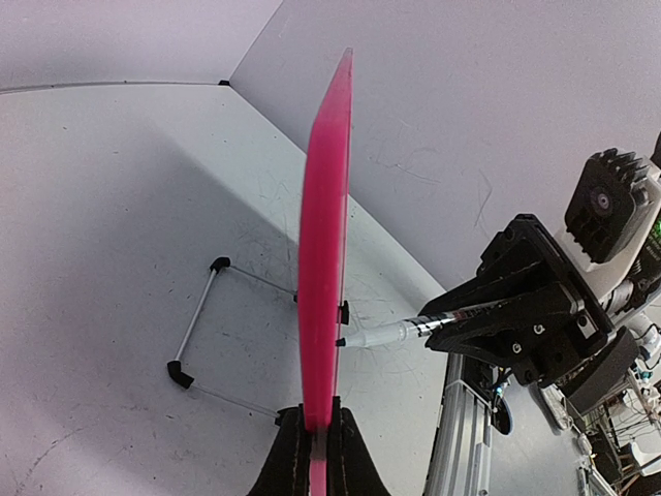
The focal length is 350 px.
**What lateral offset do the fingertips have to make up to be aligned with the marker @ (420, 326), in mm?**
Approximately 46 mm right.

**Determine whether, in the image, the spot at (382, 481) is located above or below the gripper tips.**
In the image, the spot at (382, 481) is below the gripper tips.

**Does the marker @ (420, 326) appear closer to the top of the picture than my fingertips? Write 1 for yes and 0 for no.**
1.

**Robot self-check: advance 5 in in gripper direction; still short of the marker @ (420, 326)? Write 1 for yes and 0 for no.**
0

